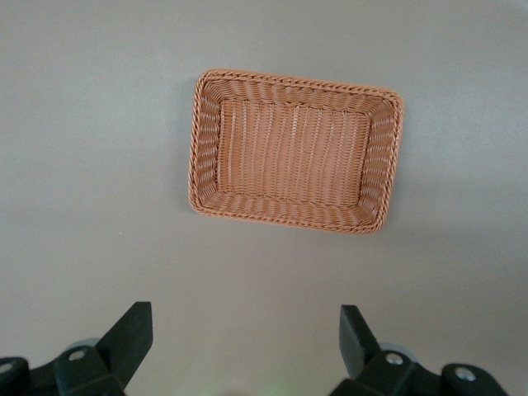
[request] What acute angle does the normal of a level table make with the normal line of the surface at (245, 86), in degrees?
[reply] ~67°
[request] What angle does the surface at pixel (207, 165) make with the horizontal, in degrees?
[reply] ~67°
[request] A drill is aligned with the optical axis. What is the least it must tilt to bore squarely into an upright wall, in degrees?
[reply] ~80°
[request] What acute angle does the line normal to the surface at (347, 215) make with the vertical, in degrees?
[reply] ~64°
